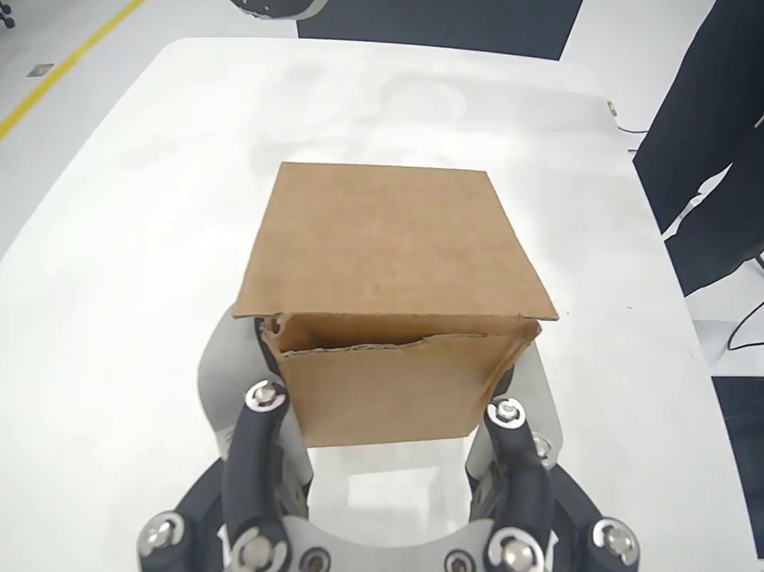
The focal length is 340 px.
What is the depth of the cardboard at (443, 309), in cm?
9.3
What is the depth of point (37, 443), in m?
0.21
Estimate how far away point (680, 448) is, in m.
0.22
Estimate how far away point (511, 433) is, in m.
0.08
